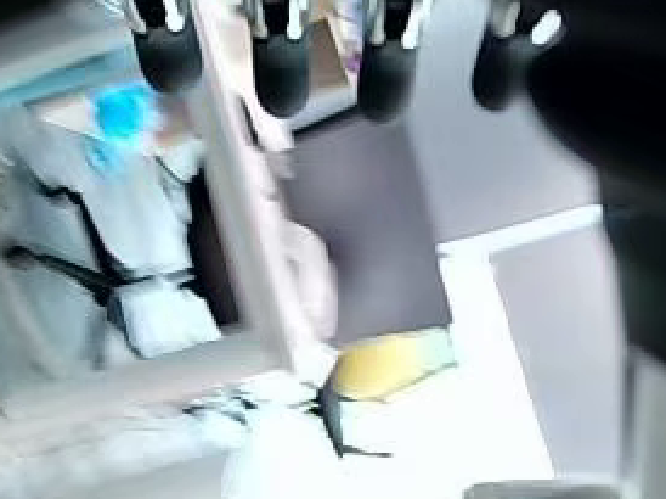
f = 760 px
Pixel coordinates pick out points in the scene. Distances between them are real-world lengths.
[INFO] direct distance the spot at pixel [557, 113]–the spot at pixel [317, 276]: 93.0 centimetres
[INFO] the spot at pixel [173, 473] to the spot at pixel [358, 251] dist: 42.0 centimetres
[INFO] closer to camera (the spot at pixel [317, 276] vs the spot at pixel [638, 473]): the spot at pixel [638, 473]
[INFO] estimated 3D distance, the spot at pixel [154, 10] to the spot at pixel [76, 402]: 91.8 centimetres
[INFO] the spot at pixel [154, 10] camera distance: 15.9 centimetres
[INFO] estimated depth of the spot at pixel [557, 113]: 5.9 centimetres
